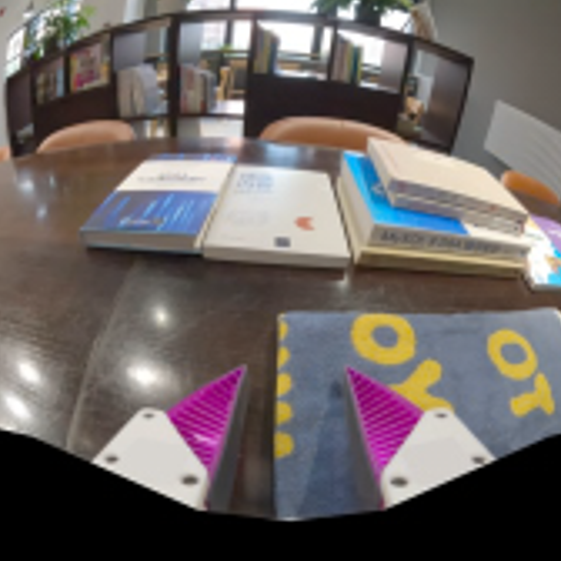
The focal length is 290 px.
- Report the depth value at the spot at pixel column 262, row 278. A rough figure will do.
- About 0.3m
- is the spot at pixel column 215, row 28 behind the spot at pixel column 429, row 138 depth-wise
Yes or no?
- Yes
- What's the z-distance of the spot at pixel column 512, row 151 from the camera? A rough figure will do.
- About 2.2m
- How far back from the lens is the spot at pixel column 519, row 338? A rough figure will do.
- About 0.2m
